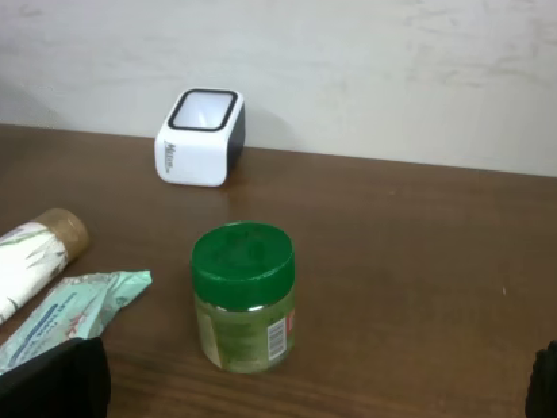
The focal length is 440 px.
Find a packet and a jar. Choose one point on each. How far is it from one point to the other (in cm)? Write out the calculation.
Packet: at (77, 310), depth ≈ 29.5 cm
Jar: at (242, 259), depth ≈ 27.6 cm
Difference across the image ≈ 12.1 cm
Depth difference = 29.5 - 27.6 = 1.9 cm
Total distance = sqrt(difference across the image^2 + depth difference^2) = sqrt(12.1^2 + 1.9^2) = 12.2 cm
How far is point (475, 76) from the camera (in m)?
0.552
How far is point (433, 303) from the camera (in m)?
0.366
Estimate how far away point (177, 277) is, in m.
0.388
